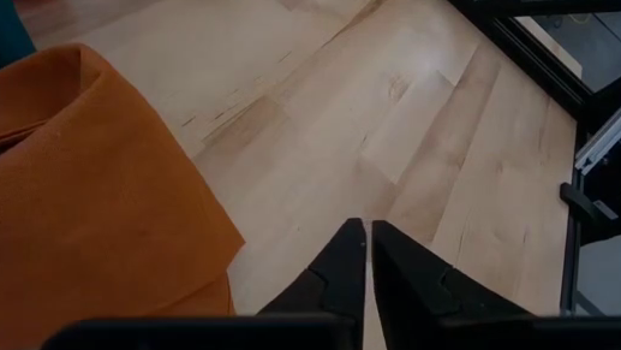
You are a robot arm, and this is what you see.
- how much deeper in the frame is point column 508, row 268 than point column 257, row 200
Report lengths in meters.
- 0.08 m behind.
- what is the distance from camera to point column 326, row 65 minus the distance to point column 252, row 88
Report lengths in meters.
- It's 0.05 m deeper.
- Which is the far one, point column 448, row 84 or point column 280, row 188?
- Point column 448, row 84 is the farther one.
- Quick sanity check: point column 561, row 96 more than 0.2 m out from the camera? Reply YES or NO.
- YES
